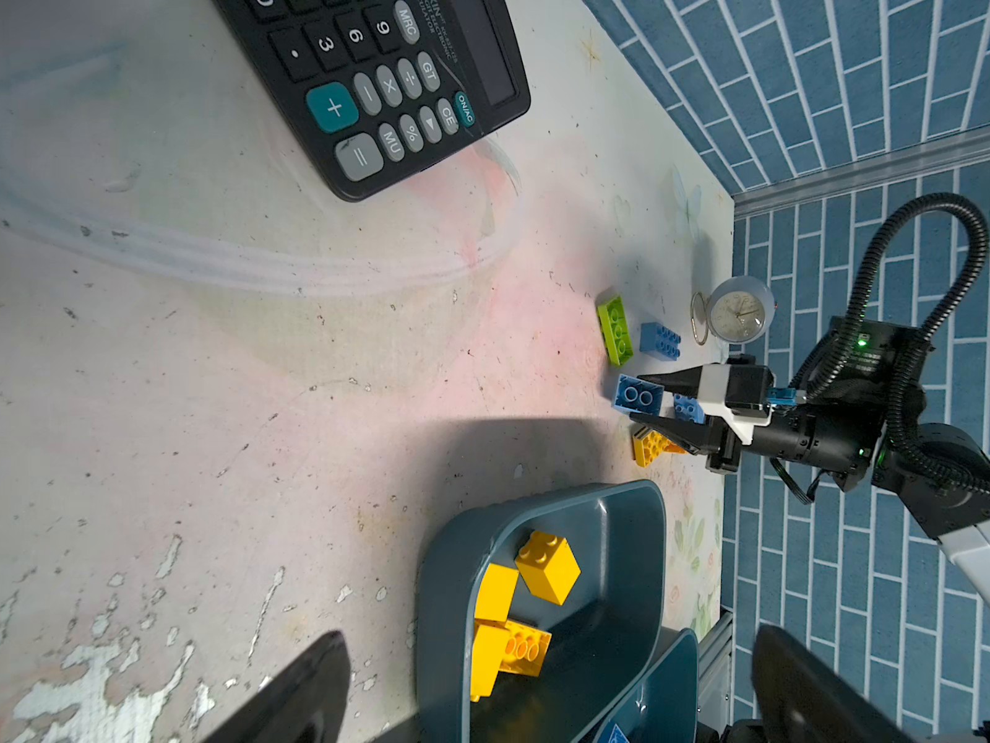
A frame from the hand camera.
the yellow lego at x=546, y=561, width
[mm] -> 51 millimeters.
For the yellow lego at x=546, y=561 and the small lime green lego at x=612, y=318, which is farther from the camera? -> The small lime green lego.
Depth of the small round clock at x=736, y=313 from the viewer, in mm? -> 601 millimeters.
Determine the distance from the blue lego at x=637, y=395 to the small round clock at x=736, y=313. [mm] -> 298 millimeters.
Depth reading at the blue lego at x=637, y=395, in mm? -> 398 millimeters.
